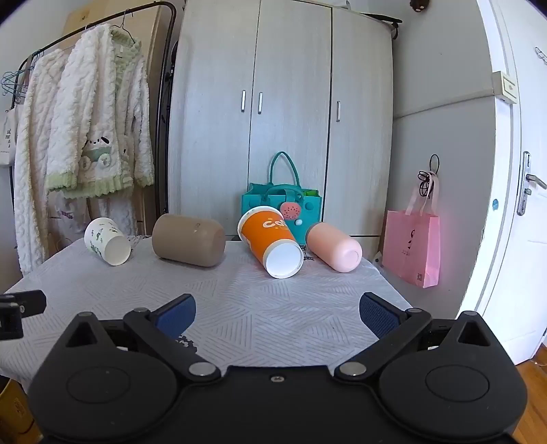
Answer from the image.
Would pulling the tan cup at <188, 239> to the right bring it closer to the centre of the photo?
yes
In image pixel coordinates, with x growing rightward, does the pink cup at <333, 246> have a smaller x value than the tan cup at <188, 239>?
no
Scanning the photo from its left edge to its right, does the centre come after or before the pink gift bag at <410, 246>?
before
